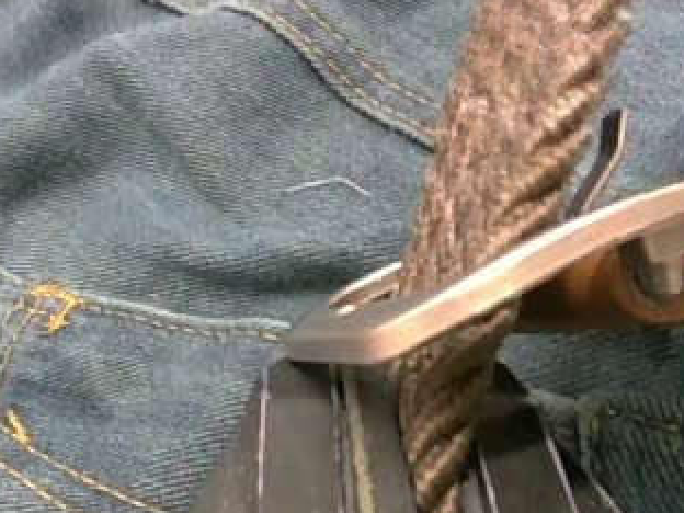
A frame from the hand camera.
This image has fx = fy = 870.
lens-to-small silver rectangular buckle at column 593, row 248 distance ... 6.8 centimeters.
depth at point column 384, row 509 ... 6.4 centimeters.
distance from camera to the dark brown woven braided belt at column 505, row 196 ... 7.1 centimeters.
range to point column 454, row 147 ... 8.4 centimeters.
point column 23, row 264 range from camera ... 18.8 centimeters.
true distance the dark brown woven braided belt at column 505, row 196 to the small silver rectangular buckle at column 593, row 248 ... 0.8 centimeters.
